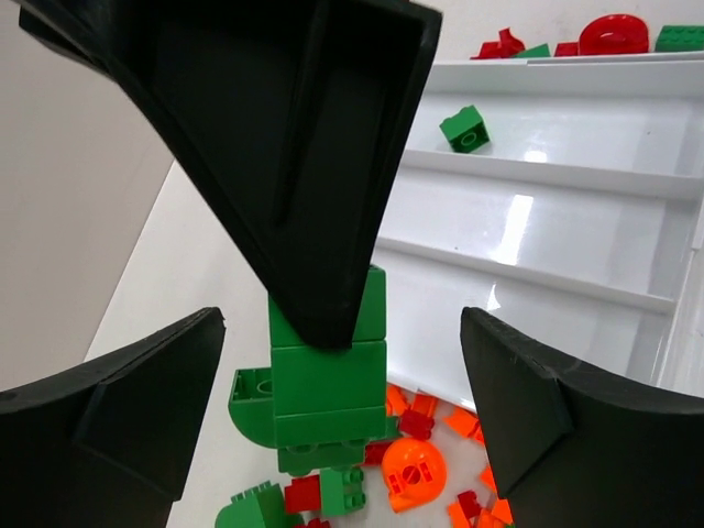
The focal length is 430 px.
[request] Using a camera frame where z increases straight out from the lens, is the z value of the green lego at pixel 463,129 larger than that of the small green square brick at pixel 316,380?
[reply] Yes.
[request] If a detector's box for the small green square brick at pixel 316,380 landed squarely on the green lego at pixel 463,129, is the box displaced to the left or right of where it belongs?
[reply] Right.
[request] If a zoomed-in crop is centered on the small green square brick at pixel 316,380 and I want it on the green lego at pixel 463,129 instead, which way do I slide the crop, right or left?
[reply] Right.
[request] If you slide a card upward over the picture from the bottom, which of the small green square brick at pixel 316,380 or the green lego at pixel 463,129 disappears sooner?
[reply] The small green square brick.
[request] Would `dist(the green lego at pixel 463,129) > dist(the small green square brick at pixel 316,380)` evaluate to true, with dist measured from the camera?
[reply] Yes.
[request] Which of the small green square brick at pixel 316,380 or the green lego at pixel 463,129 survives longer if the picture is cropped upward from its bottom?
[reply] The green lego.
